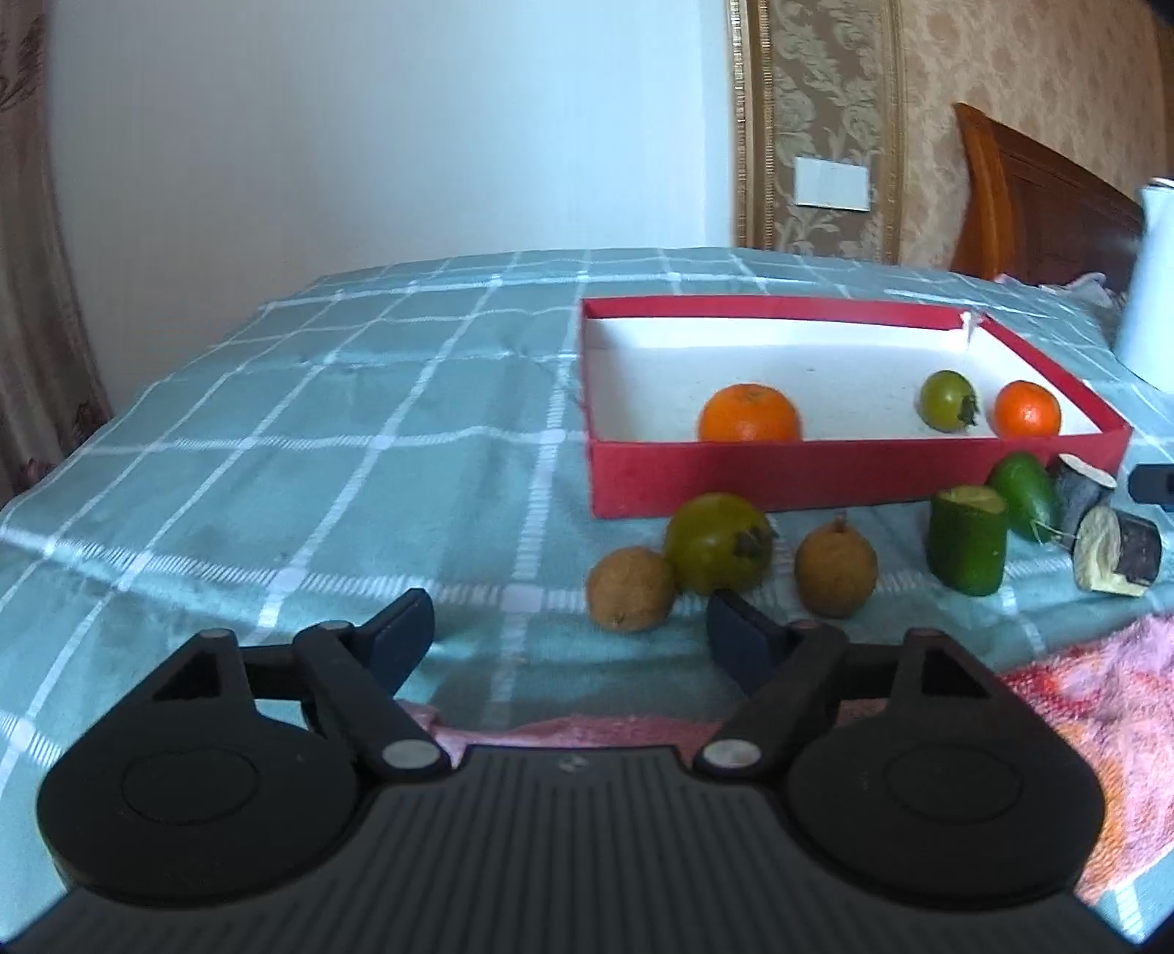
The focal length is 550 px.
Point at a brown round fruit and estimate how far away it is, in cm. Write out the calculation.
Pixel: (629, 584)
Endpoints: (586, 598), (674, 580)
Apparent size = sqrt((674 - 586)^2 + (598 - 580)^2) = 90 px
Real size: about 2.6 cm
Distance = focal length * real size / apparent size = 550 * 2.6 / 90 = 15.9 cm
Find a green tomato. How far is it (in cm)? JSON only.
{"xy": [947, 402], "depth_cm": 23.7}
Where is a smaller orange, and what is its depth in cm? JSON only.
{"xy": [743, 412], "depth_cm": 20.5}
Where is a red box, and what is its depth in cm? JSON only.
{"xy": [853, 365], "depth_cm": 32.2}
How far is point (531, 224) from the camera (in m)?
0.861
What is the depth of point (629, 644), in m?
0.157
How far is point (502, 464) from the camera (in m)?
0.246
